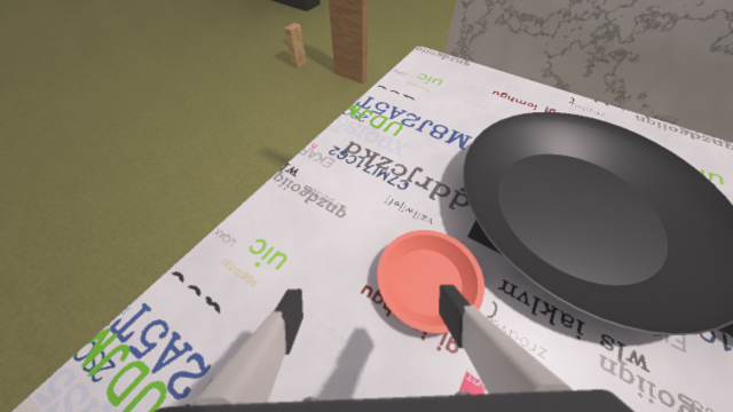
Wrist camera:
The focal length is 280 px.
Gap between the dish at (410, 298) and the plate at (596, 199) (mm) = 18
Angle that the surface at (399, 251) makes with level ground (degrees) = 45
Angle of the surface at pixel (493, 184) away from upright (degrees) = 64
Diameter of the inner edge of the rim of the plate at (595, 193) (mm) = 219
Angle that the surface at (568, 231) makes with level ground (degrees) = 0
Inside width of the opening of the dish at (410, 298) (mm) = 70
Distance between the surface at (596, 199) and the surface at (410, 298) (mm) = 205
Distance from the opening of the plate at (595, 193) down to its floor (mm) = 23
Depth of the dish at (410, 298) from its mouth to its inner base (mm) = 10
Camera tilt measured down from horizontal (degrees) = 55
